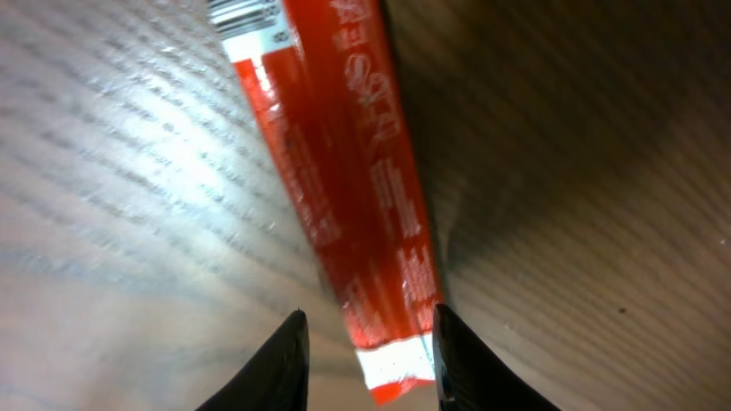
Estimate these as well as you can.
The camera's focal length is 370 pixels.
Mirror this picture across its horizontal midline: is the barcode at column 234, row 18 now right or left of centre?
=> left
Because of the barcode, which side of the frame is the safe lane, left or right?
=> right
